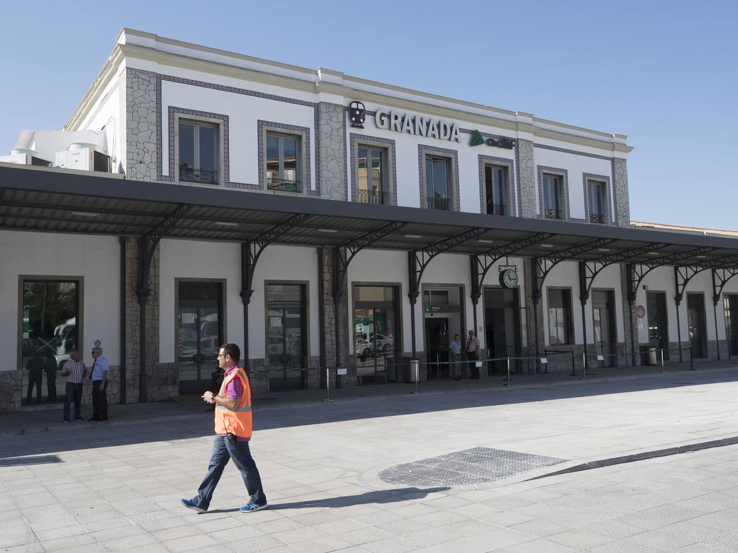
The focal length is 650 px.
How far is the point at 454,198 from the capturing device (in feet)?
73.4

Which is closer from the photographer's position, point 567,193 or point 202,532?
point 202,532

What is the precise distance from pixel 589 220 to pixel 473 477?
2061 cm

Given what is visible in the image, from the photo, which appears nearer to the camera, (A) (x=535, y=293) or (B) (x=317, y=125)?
(B) (x=317, y=125)

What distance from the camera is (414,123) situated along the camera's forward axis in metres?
21.7

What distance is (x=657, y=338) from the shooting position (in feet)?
93.8

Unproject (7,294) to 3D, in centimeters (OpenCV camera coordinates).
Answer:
(-845, 41, 1527)

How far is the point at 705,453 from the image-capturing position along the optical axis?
890 centimetres

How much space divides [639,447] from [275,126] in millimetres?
13771

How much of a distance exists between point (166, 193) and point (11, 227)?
493 cm

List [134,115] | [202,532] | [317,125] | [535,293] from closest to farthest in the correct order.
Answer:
1. [202,532]
2. [134,115]
3. [317,125]
4. [535,293]

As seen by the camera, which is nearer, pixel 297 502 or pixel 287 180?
pixel 297 502

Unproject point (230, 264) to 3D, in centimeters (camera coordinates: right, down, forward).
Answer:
(-385, -34, 1823)

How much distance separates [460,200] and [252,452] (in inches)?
580

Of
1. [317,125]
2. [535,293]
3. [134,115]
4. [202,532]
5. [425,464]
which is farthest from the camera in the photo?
[535,293]

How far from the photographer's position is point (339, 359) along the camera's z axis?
19641mm

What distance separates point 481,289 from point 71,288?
13387 millimetres

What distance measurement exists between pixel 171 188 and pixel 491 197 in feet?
44.1

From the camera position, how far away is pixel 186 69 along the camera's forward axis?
17.8 meters

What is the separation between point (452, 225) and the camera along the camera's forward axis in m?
17.6

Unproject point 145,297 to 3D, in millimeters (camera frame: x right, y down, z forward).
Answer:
(-5609, 532, 16407)

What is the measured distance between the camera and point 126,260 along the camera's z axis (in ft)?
54.3

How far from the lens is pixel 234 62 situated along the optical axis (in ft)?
61.0
